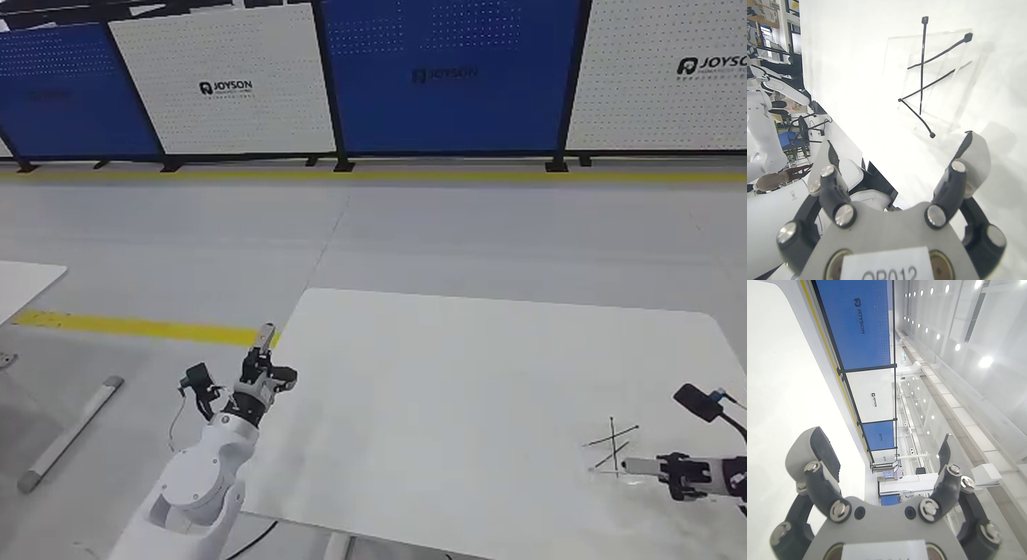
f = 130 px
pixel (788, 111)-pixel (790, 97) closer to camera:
pixel (790, 97)
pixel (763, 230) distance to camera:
342mm
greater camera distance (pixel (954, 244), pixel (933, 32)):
pixel (933, 32)
